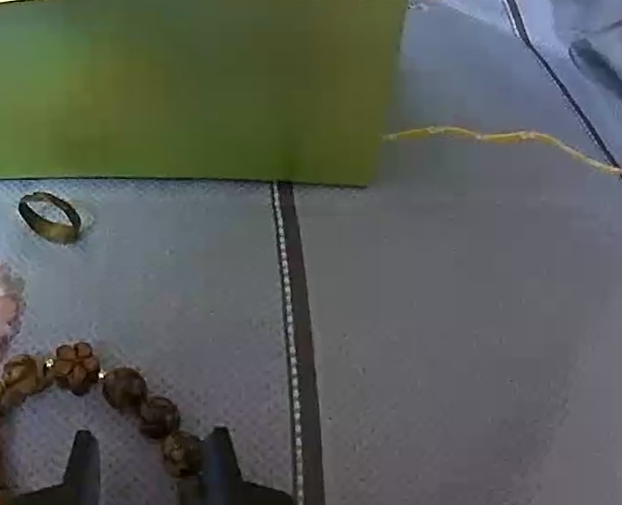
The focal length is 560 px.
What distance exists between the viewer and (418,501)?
129 millimetres

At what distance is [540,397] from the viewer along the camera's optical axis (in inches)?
6.02

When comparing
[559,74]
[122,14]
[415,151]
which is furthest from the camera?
[559,74]

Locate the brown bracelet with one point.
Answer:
(75, 368)

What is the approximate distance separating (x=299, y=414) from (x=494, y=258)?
0.089 meters

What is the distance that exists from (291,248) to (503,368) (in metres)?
0.076

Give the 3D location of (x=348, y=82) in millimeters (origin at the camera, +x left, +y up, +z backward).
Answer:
(-13, 51, -163)

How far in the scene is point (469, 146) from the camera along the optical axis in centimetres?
22.5

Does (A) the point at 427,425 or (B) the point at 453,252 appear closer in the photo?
(A) the point at 427,425

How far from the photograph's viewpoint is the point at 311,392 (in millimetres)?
146

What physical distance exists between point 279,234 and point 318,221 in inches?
0.58

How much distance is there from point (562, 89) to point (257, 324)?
22.7 centimetres

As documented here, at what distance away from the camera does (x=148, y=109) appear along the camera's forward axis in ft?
0.538

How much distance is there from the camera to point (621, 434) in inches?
5.78

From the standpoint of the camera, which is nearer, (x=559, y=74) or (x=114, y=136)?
(x=114, y=136)

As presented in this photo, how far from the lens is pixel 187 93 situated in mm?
161

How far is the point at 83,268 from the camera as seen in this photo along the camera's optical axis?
0.162m

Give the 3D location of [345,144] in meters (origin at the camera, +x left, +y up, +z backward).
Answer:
(-0.012, 0.035, -0.181)
